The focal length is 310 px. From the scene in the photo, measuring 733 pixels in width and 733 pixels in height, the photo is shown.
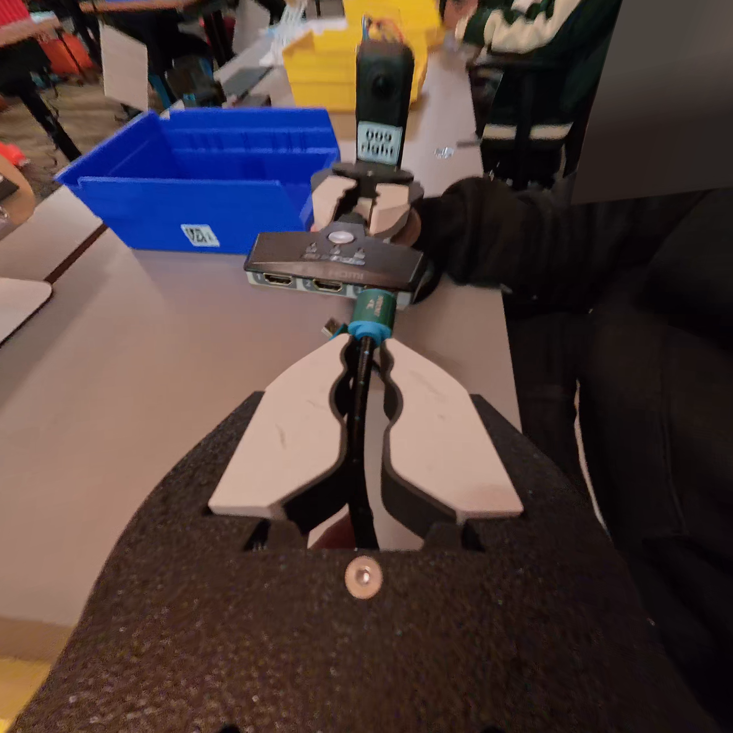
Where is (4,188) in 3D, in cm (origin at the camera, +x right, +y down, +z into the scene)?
(-39.4, -19.4, 33.4)

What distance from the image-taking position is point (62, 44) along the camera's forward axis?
3.529 metres

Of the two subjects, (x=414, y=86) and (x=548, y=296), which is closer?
(x=548, y=296)

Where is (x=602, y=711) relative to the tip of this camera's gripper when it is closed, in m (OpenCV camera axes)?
(0.029, 0.053, -0.106)

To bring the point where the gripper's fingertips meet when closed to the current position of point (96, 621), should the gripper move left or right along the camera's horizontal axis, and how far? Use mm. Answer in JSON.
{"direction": "left", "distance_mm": 41}

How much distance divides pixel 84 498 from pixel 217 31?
436.3 cm

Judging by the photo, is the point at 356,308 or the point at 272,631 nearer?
the point at 272,631

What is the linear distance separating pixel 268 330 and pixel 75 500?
220 millimetres

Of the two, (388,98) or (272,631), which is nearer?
(272,631)

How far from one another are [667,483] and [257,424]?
0.262m

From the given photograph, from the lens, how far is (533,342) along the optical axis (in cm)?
37.2

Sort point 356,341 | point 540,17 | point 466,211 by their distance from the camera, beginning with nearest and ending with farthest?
point 356,341 < point 466,211 < point 540,17

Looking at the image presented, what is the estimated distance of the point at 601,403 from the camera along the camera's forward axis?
26.4cm

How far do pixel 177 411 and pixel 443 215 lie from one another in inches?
13.12

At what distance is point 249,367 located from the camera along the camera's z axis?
0.319 metres

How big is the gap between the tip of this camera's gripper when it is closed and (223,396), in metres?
0.214

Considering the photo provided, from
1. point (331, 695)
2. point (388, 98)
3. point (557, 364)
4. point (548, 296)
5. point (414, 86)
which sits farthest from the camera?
point (414, 86)

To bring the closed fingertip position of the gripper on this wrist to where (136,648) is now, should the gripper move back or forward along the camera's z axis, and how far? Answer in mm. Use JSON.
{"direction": "back", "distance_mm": 101}

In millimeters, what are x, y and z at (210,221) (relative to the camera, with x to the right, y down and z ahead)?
(-192, -179, 379)

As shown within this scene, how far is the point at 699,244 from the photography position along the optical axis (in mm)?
230

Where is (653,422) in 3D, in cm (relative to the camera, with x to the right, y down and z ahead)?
(20.6, 4.0, 22.0)

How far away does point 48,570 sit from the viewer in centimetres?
22.7

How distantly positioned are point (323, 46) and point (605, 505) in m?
1.089

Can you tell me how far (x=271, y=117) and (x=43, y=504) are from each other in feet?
1.742

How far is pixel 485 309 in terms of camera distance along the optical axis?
1.119 feet

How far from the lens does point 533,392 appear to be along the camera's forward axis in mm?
333

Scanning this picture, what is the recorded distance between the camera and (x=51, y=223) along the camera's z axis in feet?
1.644
